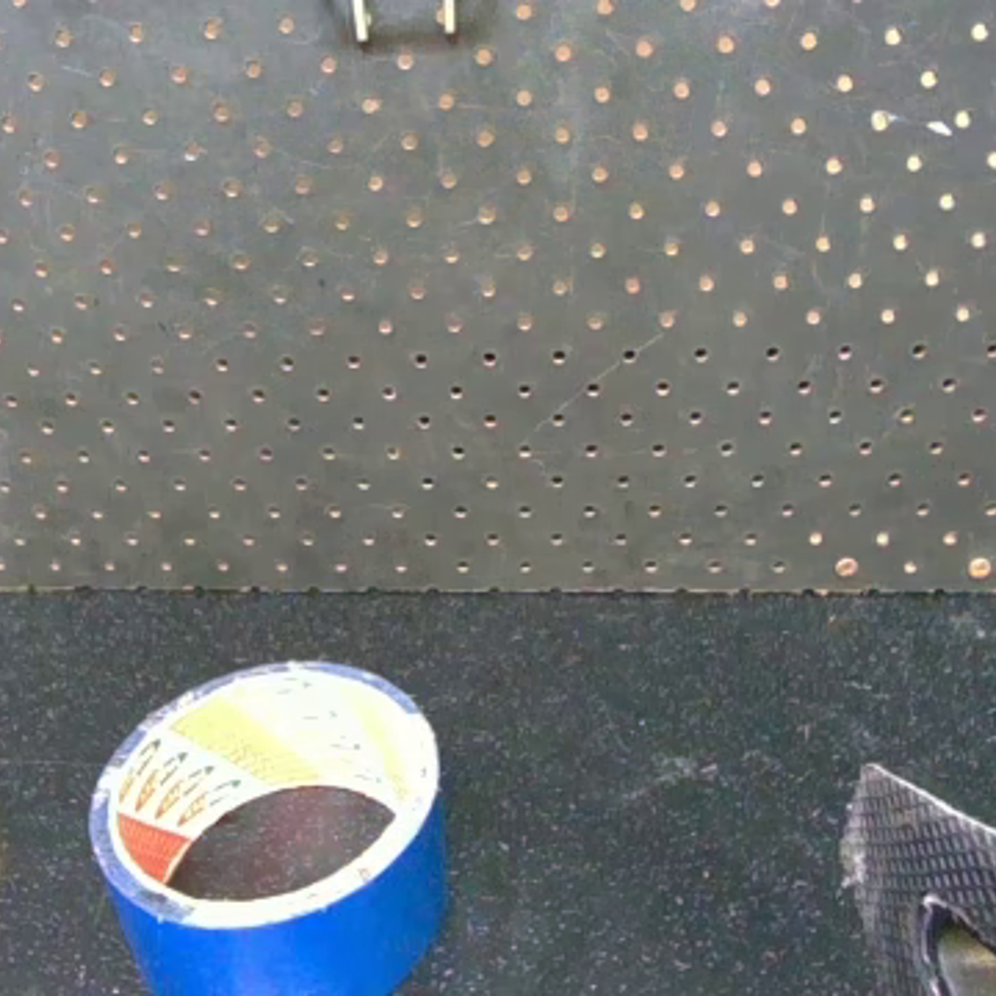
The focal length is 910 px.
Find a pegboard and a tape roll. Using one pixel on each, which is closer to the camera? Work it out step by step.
Pegboard: at (659, 291), depth ~ 31.8 cm
Tape roll: at (283, 729), depth ~ 28.7 cm
Depths: 28.7 < 31.8
Answer: tape roll
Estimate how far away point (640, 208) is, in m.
0.305
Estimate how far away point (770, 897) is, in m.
0.255
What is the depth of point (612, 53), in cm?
28.4
